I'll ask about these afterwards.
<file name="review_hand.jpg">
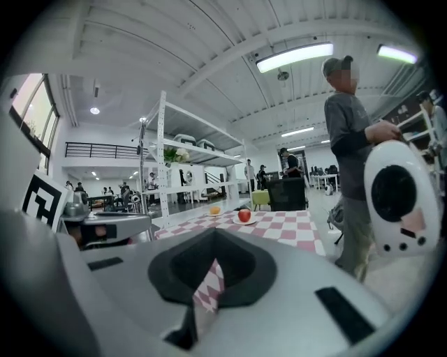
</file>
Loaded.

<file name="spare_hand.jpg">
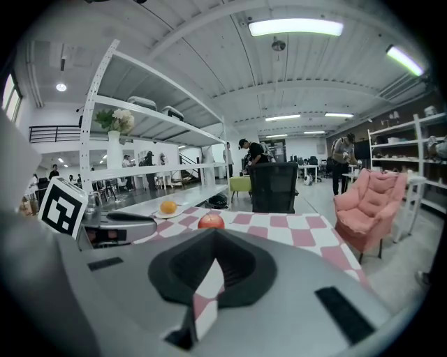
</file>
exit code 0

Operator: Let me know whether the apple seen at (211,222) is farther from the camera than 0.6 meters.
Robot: No
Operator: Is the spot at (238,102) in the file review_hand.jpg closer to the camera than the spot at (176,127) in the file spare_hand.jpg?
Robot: No
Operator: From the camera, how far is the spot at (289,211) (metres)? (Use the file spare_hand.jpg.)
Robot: About 0.99 meters
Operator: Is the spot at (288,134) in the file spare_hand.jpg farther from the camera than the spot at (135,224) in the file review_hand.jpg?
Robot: Yes
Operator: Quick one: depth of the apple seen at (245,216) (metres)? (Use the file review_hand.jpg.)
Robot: About 0.59 meters
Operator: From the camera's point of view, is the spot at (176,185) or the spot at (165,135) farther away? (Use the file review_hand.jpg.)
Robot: The spot at (165,135)
